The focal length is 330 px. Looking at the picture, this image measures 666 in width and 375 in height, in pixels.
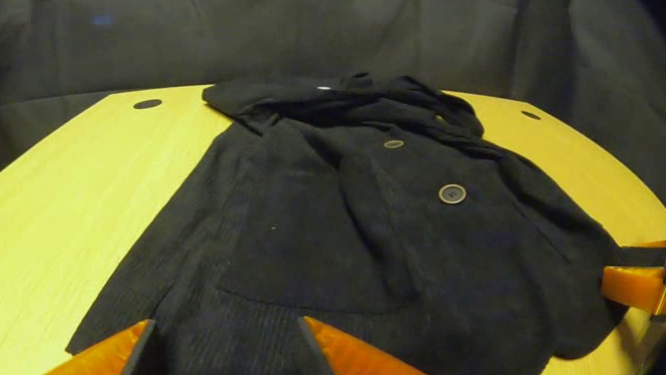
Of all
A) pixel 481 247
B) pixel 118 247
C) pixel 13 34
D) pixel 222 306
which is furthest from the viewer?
pixel 13 34

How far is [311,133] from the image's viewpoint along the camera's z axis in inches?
11.85

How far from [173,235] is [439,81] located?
2.481 feet

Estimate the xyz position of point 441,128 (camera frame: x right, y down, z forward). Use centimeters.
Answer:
(13.3, -7.7, 35.6)

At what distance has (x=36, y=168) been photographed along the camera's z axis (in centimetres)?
23.1

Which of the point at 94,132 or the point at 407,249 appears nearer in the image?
the point at 407,249

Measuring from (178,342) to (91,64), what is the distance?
778 mm

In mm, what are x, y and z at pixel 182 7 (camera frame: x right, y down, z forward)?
(-300, -477, 553)

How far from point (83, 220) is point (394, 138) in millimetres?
311

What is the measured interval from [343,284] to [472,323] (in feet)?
0.261

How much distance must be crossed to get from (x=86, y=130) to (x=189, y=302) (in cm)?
36.2

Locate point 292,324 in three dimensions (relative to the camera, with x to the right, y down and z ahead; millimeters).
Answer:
(-16, 76, 142)

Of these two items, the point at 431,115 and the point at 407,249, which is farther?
the point at 431,115

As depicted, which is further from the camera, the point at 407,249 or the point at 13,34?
the point at 13,34

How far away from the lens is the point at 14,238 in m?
0.141

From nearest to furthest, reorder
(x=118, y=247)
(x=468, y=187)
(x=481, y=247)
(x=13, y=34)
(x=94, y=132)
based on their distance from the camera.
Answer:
(x=118, y=247) → (x=481, y=247) → (x=468, y=187) → (x=94, y=132) → (x=13, y=34)

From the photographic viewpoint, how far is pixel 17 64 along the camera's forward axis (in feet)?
1.456

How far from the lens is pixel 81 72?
53.9 centimetres

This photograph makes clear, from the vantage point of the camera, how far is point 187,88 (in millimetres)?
525

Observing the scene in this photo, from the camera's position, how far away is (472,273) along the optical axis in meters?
0.180

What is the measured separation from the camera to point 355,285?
0.556 ft

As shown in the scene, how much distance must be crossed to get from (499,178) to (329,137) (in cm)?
17.7

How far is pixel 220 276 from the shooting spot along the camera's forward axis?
15.9cm
